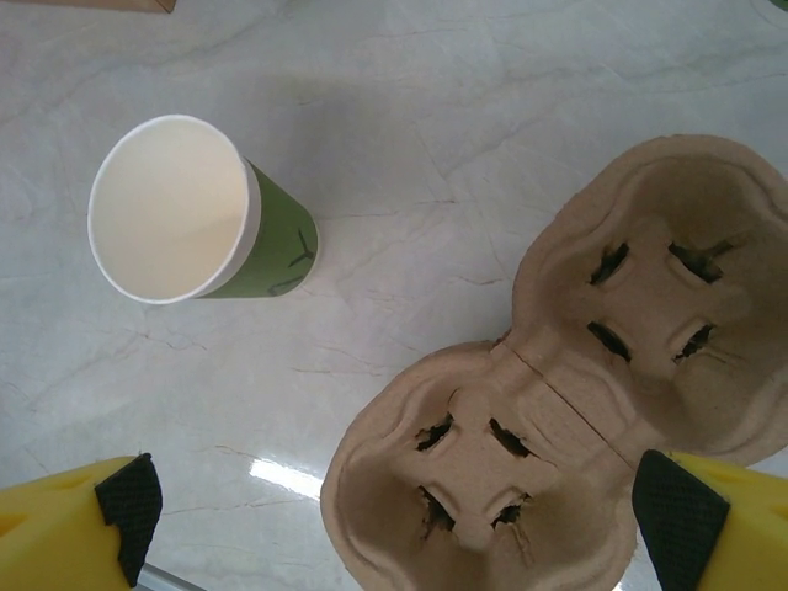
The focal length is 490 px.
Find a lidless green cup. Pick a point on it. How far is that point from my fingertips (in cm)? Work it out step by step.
Where the fingertips would meet: at (396, 479), depth ≈ 9.3 cm
Lidless green cup: at (187, 221), depth ≈ 26.6 cm
Ahead = object depth − fingertip depth = 26.6 − 9.3 = 17.3 cm
Right of the fingertips ≈ -11.2 cm
Down from the fingertips ≈ -7.7 cm
Distance = √(ahead² + right² + down²) = √(17.3² + (-11.2)² + (-7.7)²) = 22.0 cm
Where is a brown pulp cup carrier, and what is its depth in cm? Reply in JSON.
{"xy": [483, 474], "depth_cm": 21.7}
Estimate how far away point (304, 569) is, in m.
0.30
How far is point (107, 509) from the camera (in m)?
0.08
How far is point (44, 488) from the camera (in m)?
0.08
